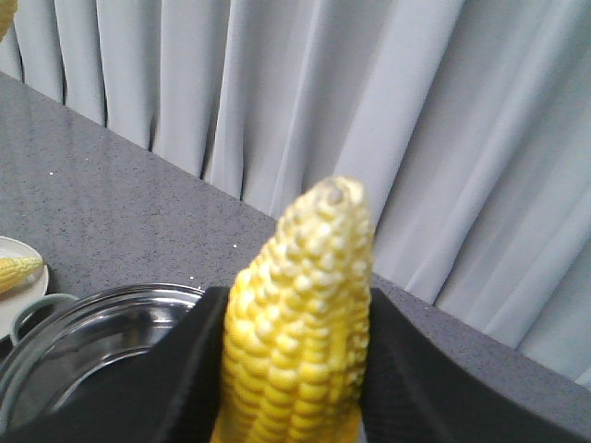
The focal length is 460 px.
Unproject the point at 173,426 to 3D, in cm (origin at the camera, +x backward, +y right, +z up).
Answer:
(-6.6, -1.8, -3.1)

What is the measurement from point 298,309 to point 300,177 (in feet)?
2.089

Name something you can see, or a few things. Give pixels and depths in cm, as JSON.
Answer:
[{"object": "cob", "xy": [305, 305], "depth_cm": 9.2}]

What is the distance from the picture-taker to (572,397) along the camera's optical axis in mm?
612

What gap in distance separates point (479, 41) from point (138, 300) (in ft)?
1.536

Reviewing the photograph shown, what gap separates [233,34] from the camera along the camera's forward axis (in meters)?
0.630

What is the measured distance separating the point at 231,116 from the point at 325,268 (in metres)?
0.658

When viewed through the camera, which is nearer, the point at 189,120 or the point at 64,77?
the point at 189,120

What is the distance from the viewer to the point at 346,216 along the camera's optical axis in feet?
0.309

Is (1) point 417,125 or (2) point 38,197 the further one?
(2) point 38,197

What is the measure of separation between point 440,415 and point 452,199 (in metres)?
0.587

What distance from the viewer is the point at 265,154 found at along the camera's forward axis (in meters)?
0.769

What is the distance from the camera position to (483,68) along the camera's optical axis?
0.543m

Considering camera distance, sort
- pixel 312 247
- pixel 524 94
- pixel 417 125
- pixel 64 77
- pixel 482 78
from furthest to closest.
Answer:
pixel 64 77
pixel 417 125
pixel 482 78
pixel 524 94
pixel 312 247

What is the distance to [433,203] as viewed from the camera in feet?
2.145

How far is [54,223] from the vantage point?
692 mm

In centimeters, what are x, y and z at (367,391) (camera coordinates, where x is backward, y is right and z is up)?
(-10.0, 1.5, -4.0)

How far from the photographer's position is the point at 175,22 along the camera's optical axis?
69.1 cm
